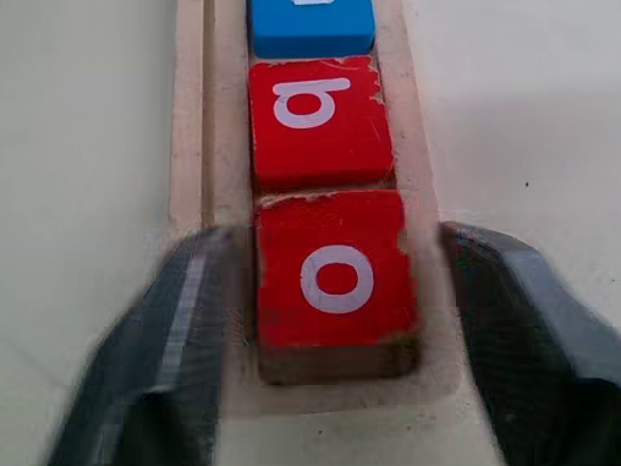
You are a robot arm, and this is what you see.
The spot at (x=6, y=197) lies at roughly 11 centimeters from the camera.
As far as I can tell, the spot at (x=252, y=72) is 11 centimeters from the camera.
The spot at (x=297, y=234) sits 10 centimeters from the camera.
The camera sees the spot at (x=192, y=12) at a depth of 13 centimeters.
The spot at (x=6, y=197) and the spot at (x=252, y=72) are 7 centimeters apart.
Relative to the camera, the spot at (x=163, y=311) sits at a depth of 7 centimeters.
